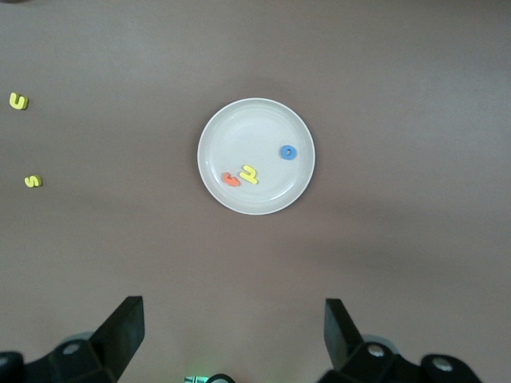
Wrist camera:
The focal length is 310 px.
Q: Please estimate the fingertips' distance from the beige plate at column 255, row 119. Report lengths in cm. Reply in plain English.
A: I'd put it at 40.4 cm.
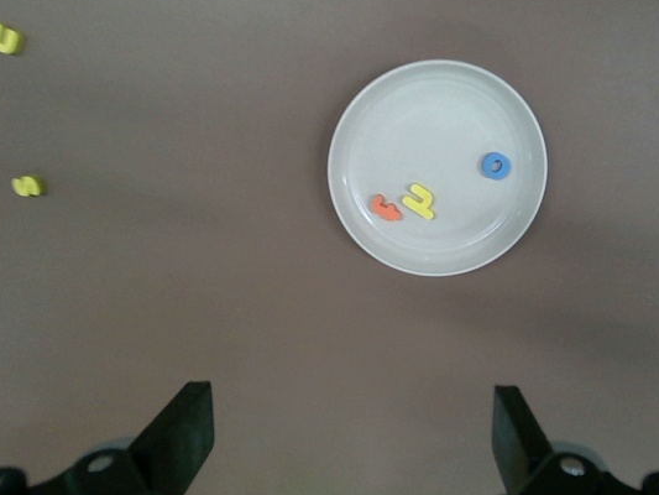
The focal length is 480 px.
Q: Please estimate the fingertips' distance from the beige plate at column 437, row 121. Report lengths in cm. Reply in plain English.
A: I'd put it at 32.0 cm.
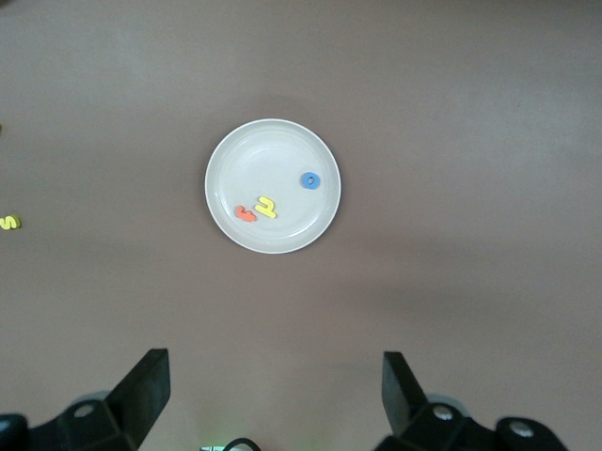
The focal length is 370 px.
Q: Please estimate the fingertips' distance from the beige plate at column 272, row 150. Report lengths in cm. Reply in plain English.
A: I'd put it at 41.3 cm.
